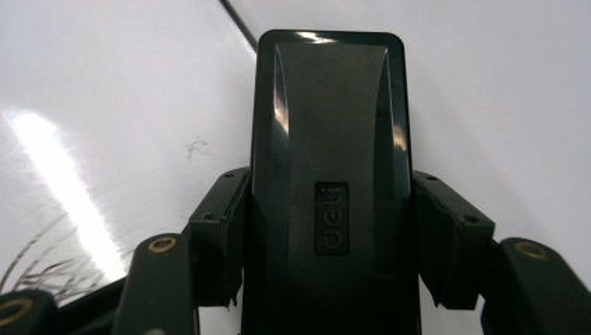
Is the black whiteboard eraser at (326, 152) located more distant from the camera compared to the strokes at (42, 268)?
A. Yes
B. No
B. No
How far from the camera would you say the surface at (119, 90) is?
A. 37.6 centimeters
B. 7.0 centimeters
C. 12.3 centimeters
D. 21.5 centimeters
C. 12.3 centimeters
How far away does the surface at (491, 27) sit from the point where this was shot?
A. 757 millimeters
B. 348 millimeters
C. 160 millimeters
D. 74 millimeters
C. 160 millimeters
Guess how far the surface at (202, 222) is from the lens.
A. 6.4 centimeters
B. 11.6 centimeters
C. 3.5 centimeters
A. 6.4 centimeters
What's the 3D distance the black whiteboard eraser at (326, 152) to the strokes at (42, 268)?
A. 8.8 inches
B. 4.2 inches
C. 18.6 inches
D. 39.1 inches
B. 4.2 inches
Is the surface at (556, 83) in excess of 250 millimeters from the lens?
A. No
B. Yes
A. No
